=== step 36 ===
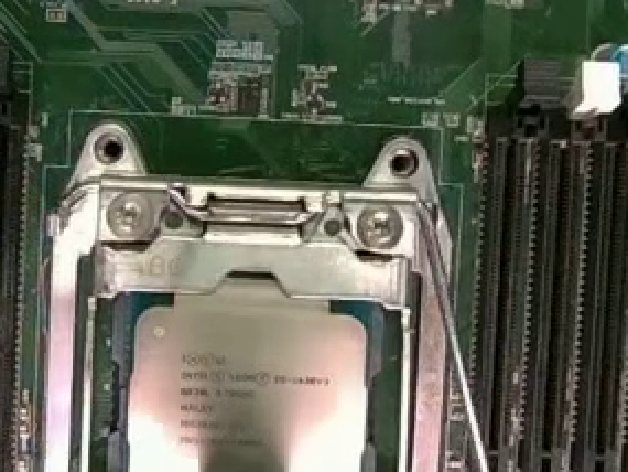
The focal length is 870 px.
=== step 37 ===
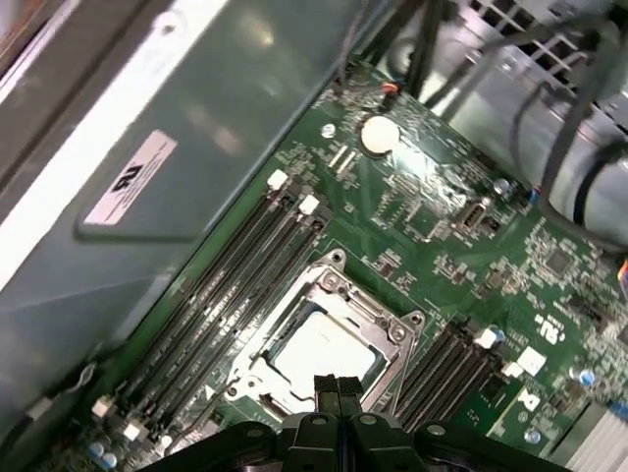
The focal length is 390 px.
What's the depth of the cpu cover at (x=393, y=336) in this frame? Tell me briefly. About 20.8 centimetres.
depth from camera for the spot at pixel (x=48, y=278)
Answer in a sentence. I'd say 10.2 centimetres.
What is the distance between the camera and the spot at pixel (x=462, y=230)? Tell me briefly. About 21.5 centimetres.
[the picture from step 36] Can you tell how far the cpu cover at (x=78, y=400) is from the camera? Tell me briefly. 16.4 centimetres.
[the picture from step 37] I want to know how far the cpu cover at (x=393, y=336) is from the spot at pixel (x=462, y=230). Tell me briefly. Around 7.0 centimetres.
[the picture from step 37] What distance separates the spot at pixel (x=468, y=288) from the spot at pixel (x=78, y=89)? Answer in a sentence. They're about 20.3 centimetres apart.
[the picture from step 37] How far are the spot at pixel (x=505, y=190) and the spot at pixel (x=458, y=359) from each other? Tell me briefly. Around 9.7 centimetres, point to point.
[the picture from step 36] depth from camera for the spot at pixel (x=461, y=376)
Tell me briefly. Around 17.2 centimetres.
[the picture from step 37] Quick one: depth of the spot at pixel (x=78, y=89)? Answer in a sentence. That's 6.5 centimetres.
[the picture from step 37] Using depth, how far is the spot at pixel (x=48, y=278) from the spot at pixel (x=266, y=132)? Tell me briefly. 11.6 centimetres
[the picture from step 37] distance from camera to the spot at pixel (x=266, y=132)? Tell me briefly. About 18.7 centimetres.
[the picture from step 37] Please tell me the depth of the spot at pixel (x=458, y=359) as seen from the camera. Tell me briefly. About 21.1 centimetres from the camera.
